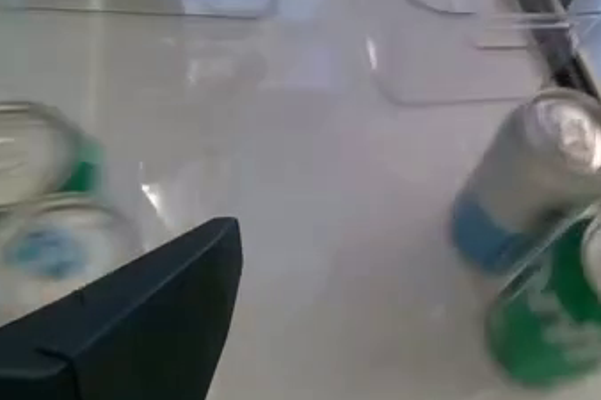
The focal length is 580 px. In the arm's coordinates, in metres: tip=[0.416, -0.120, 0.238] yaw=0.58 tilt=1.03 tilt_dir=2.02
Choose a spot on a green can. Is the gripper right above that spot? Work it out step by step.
Green can: at (566, 310)
Where the gripper would land: below the picture
Error right in the picture: about 0.109 m
Error up in the picture: about 0.051 m
Picture right, in the arm's axes = (cos(yaw), sin(yaw)) = (cos(0.58), sin(0.58)) = (0.836, 0.548)
Picture up, in the arm's axes = (-sin(yaw), cos(yaw)) = (-0.548, 0.836)
Move = error right * picture right + error up * picture up = 0.109 * (0.836, 0.548) + 0.051 * (-0.548, 0.836) = (0.063, 0.102) m
Goal = tip + move = (0.416, -0.120) + (0.063, 0.102) = (0.479, -0.018) m
Length of the move = sqrt(0.063^2 + 0.102^2) = 0.120 m
Lined up (within 0.02 m)? 0.120 >= 0.02, so no
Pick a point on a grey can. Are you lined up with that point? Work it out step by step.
Grey can: at (548, 176)
Where the gripper would land: below the picture
Error right in the picture: about 0.103 m
Error up in the picture: about 0.112 m
Picture right, in the arm's axes = (cos(yaw), sin(yaw)) = (cos(0.58), sin(0.58)) = (0.836, 0.548)
Picture up, in the arm's axes = (-sin(yaw), cos(yaw)) = (-0.548, 0.836)
Move = error right * picture right + error up * picture up = 0.103 * (0.836, 0.548) + 0.112 * (-0.548, 0.836) = (0.025, 0.150) m
Goal = tip + move = (0.416, -0.120) + (0.025, 0.150) = (0.441, 0.030) m
Length of the move = sqrt(0.025^2 + 0.150^2) = 0.152 m
Lined up (within 0.02 m)? 0.152 >= 0.02, so no
